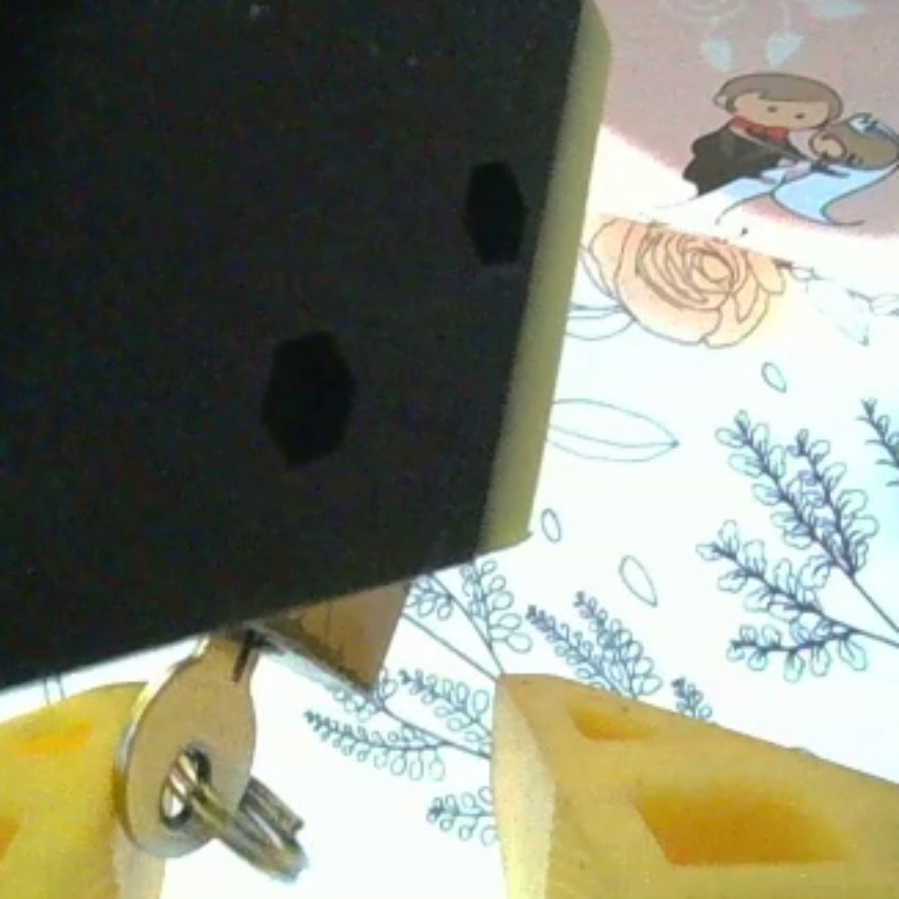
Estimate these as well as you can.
To line up on the padlock at (336, 630), the camera view shows the gripper should go up.
The horizontal offset in the image from the tool tip to the key at (171, 762) is 0.5 in left.
